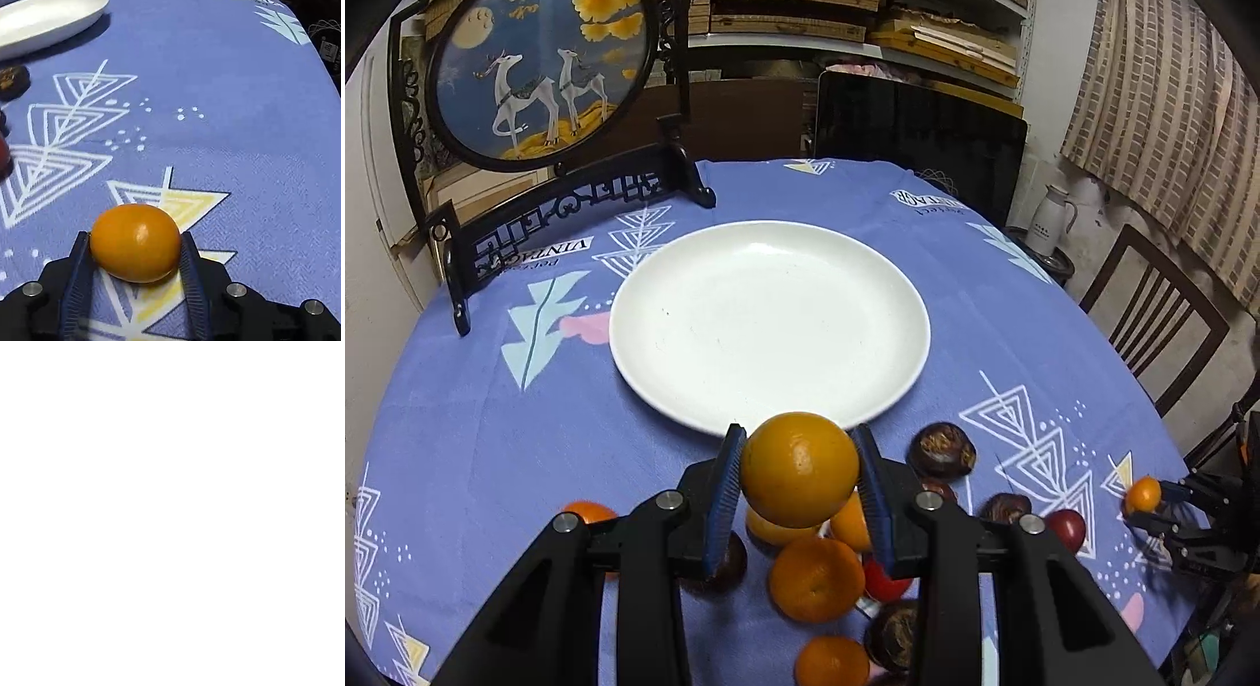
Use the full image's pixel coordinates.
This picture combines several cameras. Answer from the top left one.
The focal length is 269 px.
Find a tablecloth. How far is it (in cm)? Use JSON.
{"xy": [221, 93], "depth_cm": 20.4}
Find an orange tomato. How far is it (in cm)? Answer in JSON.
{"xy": [135, 241], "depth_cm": 10.3}
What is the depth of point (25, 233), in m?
0.14
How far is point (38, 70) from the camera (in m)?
0.26
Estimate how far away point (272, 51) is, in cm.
24.6
